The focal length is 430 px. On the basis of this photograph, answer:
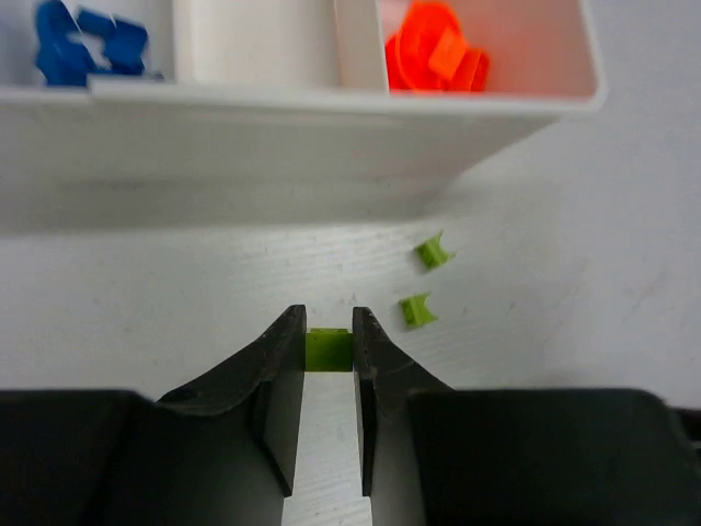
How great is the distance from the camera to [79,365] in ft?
0.66

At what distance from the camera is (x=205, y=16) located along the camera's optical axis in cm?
23.8

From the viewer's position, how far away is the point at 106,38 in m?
0.22

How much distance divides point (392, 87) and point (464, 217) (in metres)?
0.09

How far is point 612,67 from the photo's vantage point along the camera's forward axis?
0.32 m

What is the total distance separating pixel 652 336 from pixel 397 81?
23.7 centimetres

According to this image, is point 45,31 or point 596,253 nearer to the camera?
point 45,31

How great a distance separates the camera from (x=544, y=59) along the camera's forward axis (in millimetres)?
207

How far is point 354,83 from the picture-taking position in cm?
23.3

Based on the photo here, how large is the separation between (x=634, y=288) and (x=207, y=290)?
0.28m

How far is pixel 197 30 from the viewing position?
0.24 m

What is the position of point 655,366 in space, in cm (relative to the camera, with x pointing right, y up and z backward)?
(20.2, -6.5, -28.3)

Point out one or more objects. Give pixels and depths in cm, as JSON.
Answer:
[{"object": "orange-red bricks", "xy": [436, 60], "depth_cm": 22.8}, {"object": "white tray", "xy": [274, 143], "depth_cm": 18.0}, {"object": "blue bricks", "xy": [82, 49], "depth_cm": 20.9}, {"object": "bench", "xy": [570, 285], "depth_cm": 27.6}]

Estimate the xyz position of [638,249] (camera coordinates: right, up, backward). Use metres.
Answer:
(0.198, 0.014, -0.295)

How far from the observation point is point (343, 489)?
0.22m

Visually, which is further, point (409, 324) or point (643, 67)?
point (643, 67)

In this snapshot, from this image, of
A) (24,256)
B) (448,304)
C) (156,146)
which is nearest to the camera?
(156,146)

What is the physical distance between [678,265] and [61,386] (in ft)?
1.27
